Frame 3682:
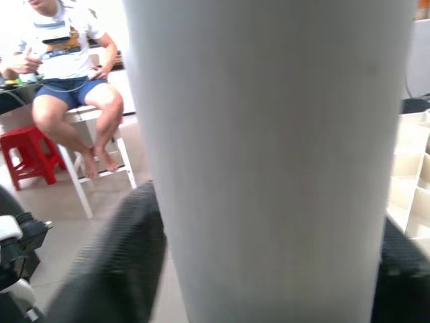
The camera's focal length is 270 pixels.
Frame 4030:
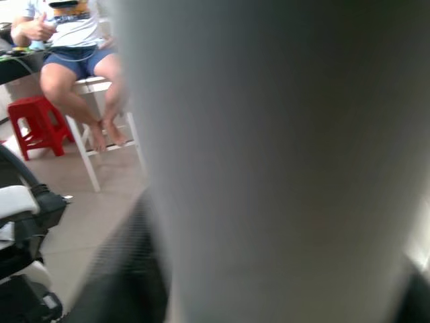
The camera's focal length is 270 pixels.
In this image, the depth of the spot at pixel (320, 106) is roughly 2in.
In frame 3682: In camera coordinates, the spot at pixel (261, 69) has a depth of 2in.
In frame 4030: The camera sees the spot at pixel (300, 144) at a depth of 2in.
